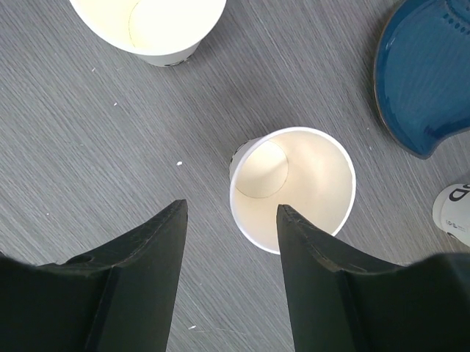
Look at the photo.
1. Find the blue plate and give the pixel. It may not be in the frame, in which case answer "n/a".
column 426, row 73
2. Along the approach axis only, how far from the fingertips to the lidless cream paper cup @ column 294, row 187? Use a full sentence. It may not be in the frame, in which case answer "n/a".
Only counting the approach direction, the lidless cream paper cup @ column 294, row 187 is forward of the fingertip plane by 9.0 cm.
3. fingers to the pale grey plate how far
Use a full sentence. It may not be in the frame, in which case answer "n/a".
n/a
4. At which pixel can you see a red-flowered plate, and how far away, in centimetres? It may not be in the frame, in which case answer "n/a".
n/a
